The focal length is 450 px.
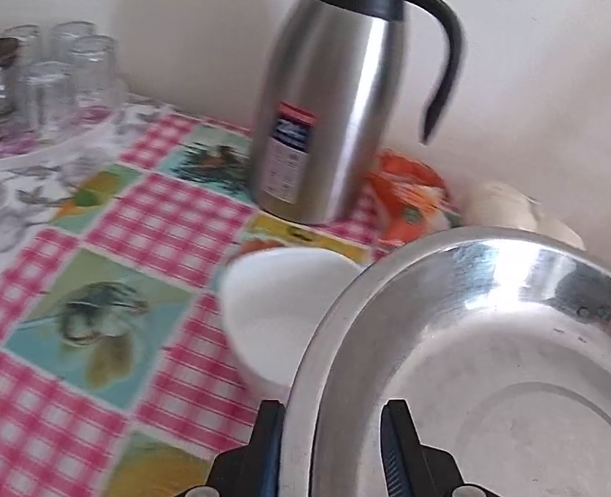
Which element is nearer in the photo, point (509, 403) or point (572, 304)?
point (509, 403)

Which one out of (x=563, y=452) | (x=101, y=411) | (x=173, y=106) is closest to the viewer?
(x=563, y=452)

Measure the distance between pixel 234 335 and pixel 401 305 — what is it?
0.14m

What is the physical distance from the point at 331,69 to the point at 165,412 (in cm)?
29.3

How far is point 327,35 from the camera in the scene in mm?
341

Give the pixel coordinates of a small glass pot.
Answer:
[32, 88]

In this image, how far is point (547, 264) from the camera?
0.17 metres

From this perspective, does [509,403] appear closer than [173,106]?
Yes

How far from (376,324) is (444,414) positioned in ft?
0.14

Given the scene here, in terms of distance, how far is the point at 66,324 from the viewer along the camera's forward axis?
11.97 inches

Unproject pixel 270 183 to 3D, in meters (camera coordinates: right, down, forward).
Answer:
(-0.034, -0.063, 0.431)

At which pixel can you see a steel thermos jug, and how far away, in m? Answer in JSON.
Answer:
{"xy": [331, 88], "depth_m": 0.361}

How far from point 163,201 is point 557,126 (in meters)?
0.46

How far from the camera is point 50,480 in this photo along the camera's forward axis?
0.22 m

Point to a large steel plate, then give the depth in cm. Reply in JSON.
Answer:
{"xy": [536, 424], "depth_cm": 14.6}

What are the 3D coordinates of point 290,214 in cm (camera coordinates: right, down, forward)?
(-1.4, -3.4, 44.3)

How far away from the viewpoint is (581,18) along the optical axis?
0.39 metres

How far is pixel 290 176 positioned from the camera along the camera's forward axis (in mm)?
417

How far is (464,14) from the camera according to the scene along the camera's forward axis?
0.43m

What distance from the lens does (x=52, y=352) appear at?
0.28m
